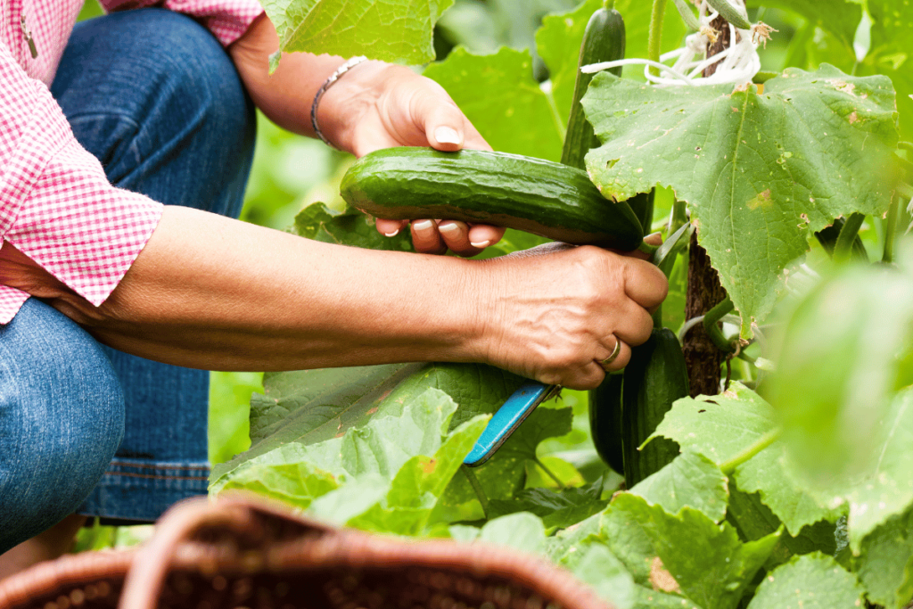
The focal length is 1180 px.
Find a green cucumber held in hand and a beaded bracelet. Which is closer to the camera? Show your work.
Green cucumber held in hand: at (490, 194), depth ≈ 63.1 cm
Beaded bracelet: at (324, 90), depth ≈ 78.9 cm
Depths: 63.1 < 78.9
Closer: green cucumber held in hand
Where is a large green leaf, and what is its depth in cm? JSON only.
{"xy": [751, 164], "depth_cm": 58.8}
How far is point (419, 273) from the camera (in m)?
0.638
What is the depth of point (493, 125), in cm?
85.6
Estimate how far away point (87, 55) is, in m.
0.776
